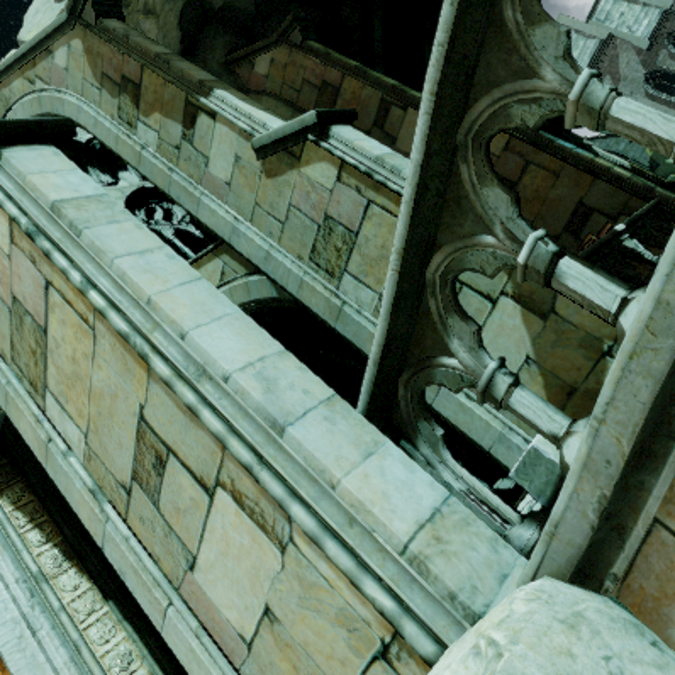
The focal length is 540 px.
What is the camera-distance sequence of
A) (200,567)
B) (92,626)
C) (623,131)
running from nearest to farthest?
1. (623,131)
2. (200,567)
3. (92,626)

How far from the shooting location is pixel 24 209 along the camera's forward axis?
13.2 ft

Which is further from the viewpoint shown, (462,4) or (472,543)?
(472,543)

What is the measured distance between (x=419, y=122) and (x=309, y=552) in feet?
7.41

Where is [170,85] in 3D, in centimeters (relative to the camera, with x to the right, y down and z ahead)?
(-288, -435, 888)

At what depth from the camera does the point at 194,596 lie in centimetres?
413

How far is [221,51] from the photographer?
50.8 feet

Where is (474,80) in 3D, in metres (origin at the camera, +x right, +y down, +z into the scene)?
(0.62, -1.18, 2.36)

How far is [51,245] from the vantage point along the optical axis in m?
3.84

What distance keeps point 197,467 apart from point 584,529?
2.22m

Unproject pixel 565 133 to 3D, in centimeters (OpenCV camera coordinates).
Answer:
(972, -875, 2225)

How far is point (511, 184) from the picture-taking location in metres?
11.6

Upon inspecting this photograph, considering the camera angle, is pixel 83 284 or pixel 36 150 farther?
pixel 36 150

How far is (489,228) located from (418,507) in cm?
145

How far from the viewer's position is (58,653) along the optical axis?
23.0 feet

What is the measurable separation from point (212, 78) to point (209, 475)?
7.63 meters

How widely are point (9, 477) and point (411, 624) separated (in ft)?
24.8

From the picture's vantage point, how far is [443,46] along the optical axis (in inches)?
88.4

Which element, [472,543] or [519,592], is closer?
[519,592]

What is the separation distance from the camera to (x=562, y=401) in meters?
6.39

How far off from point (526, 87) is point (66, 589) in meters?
7.88

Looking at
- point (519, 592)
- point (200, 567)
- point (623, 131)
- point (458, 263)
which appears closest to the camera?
point (623, 131)

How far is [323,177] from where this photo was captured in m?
7.47
